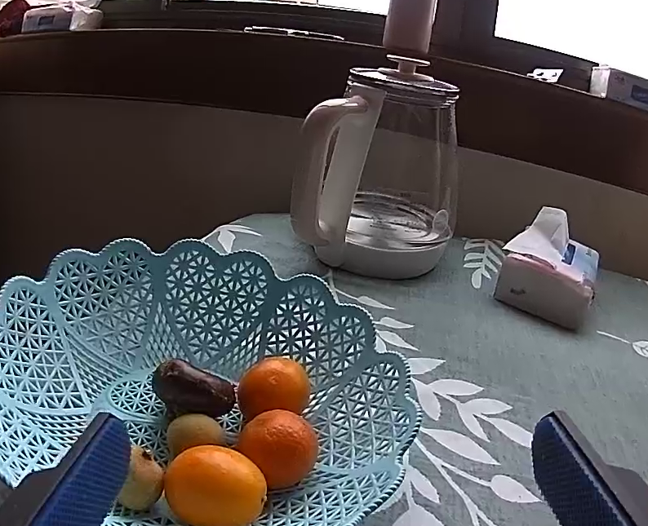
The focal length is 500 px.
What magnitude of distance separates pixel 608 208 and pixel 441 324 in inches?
16.11

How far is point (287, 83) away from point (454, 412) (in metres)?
0.520

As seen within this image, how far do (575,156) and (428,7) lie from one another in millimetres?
290

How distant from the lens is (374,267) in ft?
1.570

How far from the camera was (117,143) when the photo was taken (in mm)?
747

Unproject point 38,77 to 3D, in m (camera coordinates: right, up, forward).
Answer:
(-0.501, 0.330, 0.739)

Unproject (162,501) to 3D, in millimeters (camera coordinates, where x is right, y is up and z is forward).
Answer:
(-75, -109, 205)

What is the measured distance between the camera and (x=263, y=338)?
30.8 centimetres

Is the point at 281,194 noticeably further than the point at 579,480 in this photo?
Yes

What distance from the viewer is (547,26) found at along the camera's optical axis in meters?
0.718

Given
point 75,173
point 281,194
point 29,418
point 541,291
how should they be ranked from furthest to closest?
point 75,173 > point 281,194 > point 541,291 > point 29,418

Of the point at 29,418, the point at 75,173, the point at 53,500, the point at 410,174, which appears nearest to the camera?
the point at 53,500

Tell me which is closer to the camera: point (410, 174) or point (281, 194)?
point (410, 174)

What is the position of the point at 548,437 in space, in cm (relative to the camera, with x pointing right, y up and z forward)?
(5.1, -3.9, 10.1)

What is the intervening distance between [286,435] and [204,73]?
612 millimetres

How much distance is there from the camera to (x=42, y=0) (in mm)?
813

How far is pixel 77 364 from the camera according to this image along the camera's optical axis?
0.252 meters

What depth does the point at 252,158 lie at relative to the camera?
71.2 cm

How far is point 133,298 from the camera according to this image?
295 mm

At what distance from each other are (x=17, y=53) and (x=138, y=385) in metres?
0.791

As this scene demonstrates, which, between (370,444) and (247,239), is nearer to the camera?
(370,444)

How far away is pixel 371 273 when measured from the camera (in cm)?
48.2

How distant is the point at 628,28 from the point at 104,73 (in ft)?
2.887
